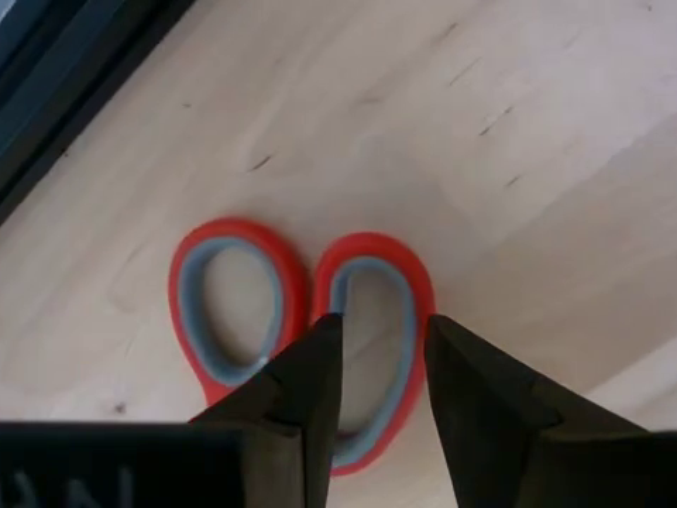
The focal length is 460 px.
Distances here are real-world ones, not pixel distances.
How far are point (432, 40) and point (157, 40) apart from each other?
7.1cm

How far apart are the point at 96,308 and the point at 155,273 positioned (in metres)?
0.024

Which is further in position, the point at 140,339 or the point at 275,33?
the point at 140,339

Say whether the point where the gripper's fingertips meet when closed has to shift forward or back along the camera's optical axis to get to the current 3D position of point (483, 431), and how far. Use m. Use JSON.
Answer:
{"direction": "back", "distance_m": 0.037}

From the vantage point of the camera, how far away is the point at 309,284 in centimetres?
12.8

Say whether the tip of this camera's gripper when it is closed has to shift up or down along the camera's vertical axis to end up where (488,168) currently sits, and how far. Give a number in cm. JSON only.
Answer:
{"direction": "up", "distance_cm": 4.1}

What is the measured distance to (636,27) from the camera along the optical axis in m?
0.102

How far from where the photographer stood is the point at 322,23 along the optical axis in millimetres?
114

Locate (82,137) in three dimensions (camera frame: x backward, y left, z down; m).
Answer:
(-0.131, 0.073, -0.033)

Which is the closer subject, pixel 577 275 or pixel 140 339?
pixel 577 275

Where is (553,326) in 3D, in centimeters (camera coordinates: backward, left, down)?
(-11.8, -5.6, 1.9)

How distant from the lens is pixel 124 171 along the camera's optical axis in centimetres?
13.0

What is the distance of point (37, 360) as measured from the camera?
0.148 meters

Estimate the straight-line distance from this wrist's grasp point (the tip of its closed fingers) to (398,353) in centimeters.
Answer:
2.0

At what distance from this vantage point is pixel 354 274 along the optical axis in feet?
0.407

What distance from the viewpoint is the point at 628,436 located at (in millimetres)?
41

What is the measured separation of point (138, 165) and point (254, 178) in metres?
0.034

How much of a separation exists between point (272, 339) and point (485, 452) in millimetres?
72

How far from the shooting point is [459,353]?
0.081 meters

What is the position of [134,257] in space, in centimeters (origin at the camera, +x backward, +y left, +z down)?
(-13.5, 6.0, 0.1)

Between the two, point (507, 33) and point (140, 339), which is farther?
point (140, 339)

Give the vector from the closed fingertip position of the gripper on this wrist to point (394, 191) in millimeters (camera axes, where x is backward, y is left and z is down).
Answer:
(-10, -3, -36)

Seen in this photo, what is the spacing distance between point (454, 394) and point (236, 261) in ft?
0.237

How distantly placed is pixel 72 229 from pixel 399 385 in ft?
0.350

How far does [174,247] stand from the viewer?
132 mm
